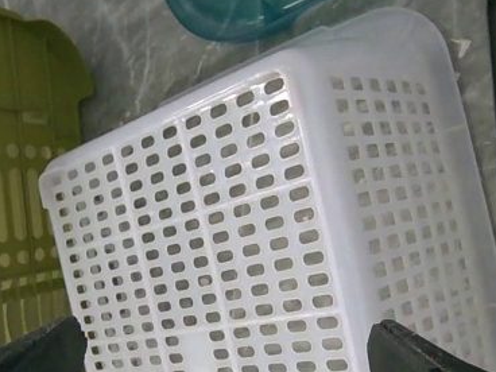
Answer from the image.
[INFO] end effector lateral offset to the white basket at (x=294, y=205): Right: 2.4 cm.
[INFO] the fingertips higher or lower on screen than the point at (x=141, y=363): Higher.
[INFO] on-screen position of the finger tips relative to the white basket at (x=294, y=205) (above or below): Below.
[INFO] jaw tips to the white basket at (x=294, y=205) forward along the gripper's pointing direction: 8.2 cm.
